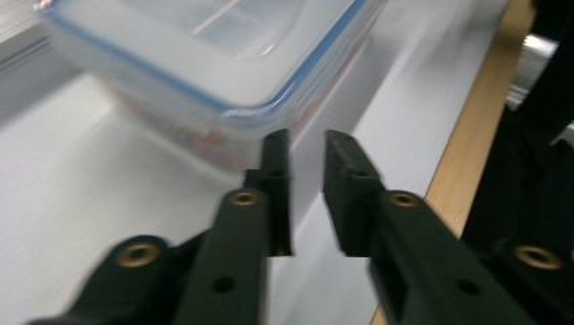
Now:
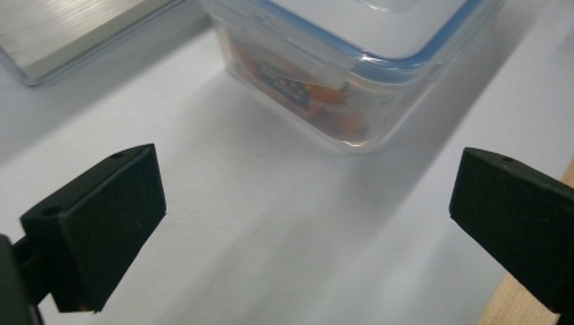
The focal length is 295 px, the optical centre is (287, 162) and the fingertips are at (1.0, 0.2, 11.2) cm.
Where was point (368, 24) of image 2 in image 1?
[229, 71]
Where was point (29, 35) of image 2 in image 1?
out of view
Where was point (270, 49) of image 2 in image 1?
[141, 97]
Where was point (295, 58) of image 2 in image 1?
[164, 107]
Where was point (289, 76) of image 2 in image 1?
[168, 120]
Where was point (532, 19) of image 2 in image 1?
[402, 43]
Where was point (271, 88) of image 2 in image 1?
[159, 129]
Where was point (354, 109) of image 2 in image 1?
[232, 148]
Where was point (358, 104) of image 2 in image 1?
[234, 145]
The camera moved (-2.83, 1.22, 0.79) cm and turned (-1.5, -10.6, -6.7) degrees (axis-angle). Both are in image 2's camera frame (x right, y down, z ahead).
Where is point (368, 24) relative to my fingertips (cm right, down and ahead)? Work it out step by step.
Same point in image 1: (229, 71)
Lens distortion: small
With the camera's turn undone = (229, 71) rotated by (1.5, 10.6, 6.7) degrees = (295, 61)
Parallax in x = 295 - 368 = -73 px
Pixels from centre = 295 - 287 = 8 px
Depth = (focal length * move right - pixels from centre * move ahead) / parallax = (295 * (-2.83) - 8 * 0.79) / (-73) = (-834.85 - 6.32) / (-73) = -841.17 / (-73) = 11.5 cm
Right of the camera = (x - centre x) * depth / focal length = (368 - 287) * 11.5 / 295 = 3.2 cm
Down from the camera = (y - centre y) * depth / focal length = (24 - 162) * 11.5 / 295 = -5.4 cm
Offset = (right, down, depth) - fingertips = (3.2, -5.4, 11.5) - (1.0, 0.2, 11.2) = (2.2, -5.6, 0.3) cm
Between the fingers? no
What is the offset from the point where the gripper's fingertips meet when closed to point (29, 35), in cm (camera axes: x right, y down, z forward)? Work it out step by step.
Same point in image 1: out of view, so can't triangulate
Depth by eye ~ 19.1 cm
Right of the camera ~ -16.9 cm
Down from the camera ~ -8.3 cm
Offset = (right, down, depth) - fingertips = (-16.9, -8.3, 19.1) - (1.0, 0.2, 11.2) = (-17.9, -8.5, 7.9) cm
Between the fingers? no
